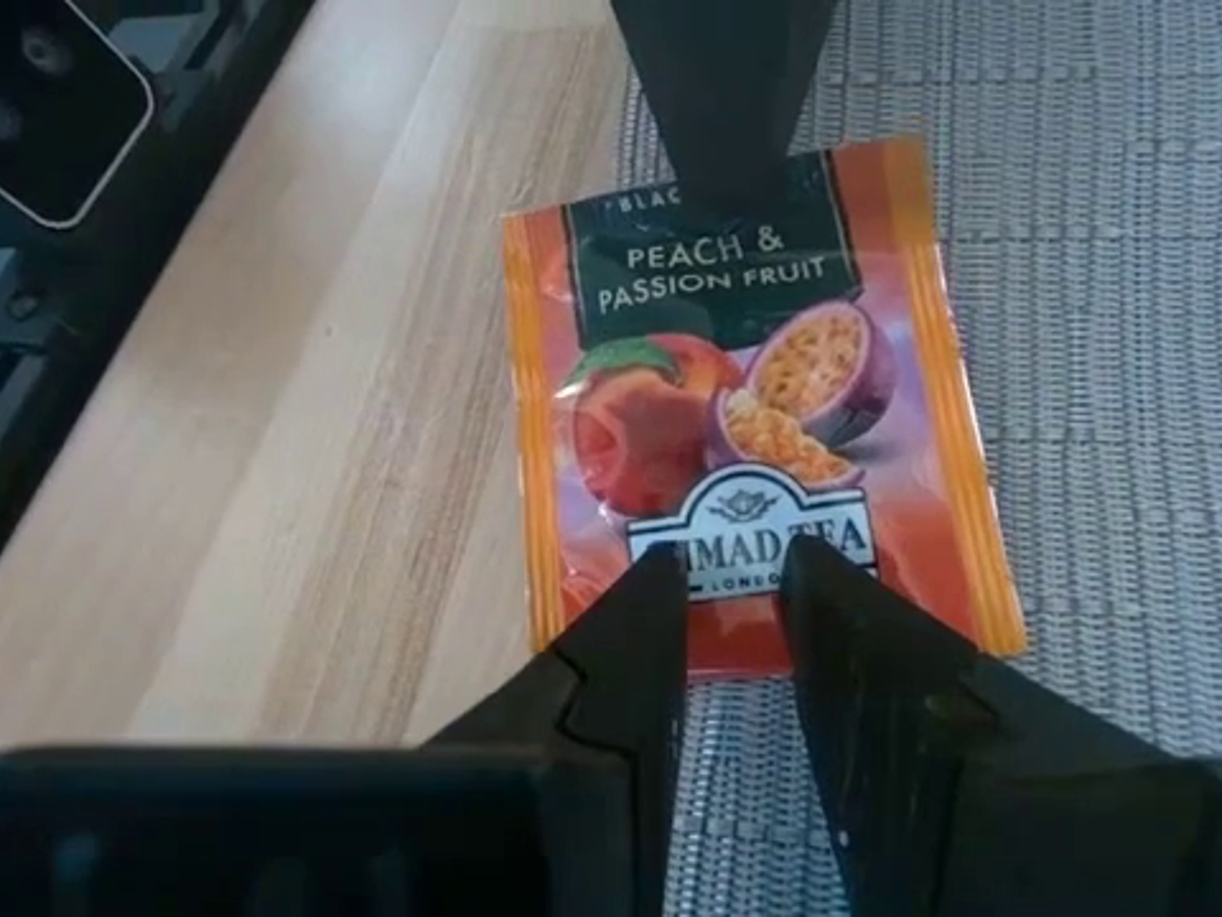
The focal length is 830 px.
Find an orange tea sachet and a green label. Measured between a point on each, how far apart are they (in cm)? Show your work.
Orange tea sachet: at (744, 398), depth ≈ 10.9 cm
Green label: at (675, 271), depth ≈ 11.5 cm
Difference in the image plane ≈ 2.0 cm
Depth difference = 11.5 - 10.9 = 0.6 cm
Straight-line distance = √(difference in the image plane² + depth difference²) = √(2.0² + 0.6²) = 2.1 cm
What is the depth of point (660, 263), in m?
0.116
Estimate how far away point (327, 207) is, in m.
0.160
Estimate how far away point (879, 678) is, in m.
0.077
